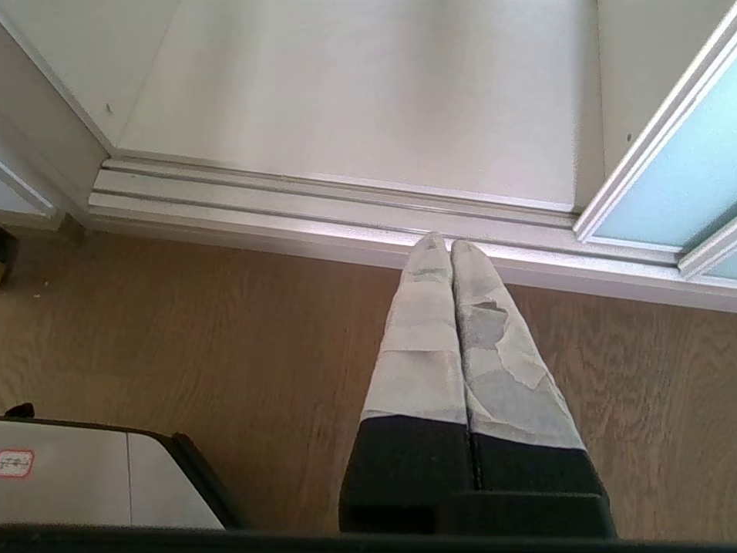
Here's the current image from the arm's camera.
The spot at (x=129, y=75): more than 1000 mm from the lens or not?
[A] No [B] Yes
[A] No
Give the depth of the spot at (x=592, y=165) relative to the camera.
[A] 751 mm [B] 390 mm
[A] 751 mm
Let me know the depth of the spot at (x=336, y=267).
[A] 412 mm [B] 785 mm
[B] 785 mm
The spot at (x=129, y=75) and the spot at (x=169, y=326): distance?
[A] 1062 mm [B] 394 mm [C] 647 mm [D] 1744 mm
[B] 394 mm
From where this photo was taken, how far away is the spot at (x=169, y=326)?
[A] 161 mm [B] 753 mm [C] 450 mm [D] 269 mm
[B] 753 mm
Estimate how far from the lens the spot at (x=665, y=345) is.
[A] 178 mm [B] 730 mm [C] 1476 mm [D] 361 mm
[B] 730 mm
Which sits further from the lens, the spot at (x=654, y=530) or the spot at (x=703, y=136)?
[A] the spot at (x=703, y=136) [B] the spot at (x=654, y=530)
[B] the spot at (x=654, y=530)
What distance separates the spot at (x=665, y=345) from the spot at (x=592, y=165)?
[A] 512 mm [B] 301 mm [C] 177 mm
[B] 301 mm
